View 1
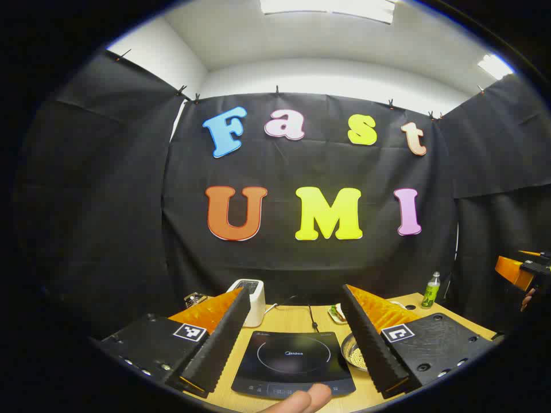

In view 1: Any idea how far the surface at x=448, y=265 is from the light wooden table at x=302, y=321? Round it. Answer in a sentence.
My estimate is 0.85 meters.
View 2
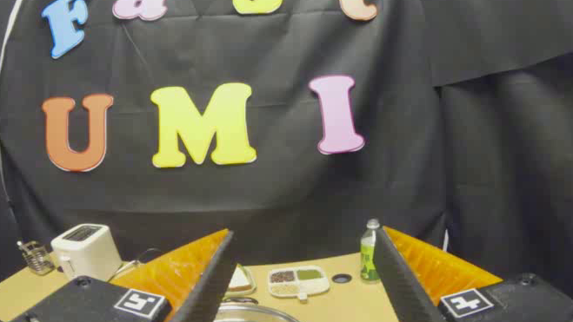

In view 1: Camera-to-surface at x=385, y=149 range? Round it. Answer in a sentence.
I'd say 0.83 meters.
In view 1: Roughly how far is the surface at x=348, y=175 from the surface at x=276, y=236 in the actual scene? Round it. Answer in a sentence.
My estimate is 0.49 meters.
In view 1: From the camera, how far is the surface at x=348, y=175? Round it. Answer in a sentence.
That's 0.85 meters.
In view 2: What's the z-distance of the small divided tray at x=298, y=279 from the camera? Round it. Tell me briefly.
Looks like 0.71 meters.
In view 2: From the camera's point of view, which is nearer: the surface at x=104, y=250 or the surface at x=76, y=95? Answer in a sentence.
Pretty sure it's the surface at x=104, y=250.
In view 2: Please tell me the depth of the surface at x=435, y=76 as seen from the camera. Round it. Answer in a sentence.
I'd say 0.93 meters.
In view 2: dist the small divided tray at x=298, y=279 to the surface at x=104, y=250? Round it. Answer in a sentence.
My estimate is 0.58 meters.
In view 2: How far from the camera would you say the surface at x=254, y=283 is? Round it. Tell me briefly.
0.71 meters from the camera.
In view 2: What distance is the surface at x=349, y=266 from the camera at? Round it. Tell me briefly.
Approximately 0.77 meters.
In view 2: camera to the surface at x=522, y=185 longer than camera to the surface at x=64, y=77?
No.
